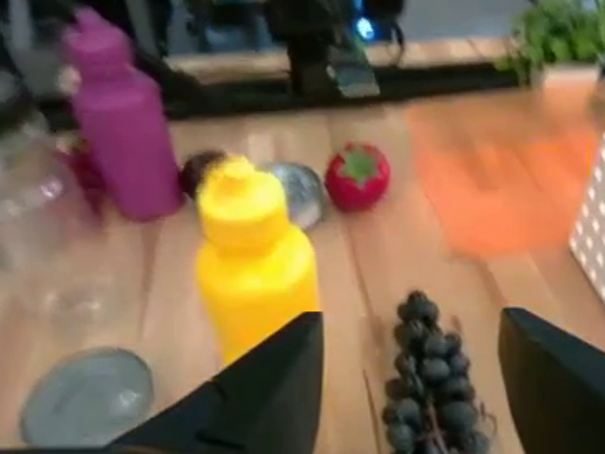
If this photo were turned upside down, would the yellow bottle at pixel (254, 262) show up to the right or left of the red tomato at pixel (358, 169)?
right

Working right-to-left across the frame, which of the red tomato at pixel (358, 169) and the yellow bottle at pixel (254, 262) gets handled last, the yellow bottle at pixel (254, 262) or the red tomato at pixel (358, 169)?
the yellow bottle

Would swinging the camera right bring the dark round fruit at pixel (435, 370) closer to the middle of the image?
yes

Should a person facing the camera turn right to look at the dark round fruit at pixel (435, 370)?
no

